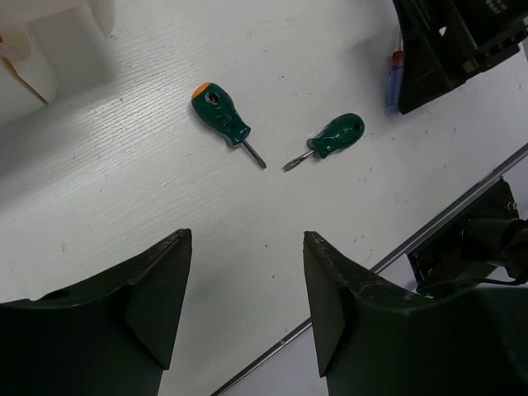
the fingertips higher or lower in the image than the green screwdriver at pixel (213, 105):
lower
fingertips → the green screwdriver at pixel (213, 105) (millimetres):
172
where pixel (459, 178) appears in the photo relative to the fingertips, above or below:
above
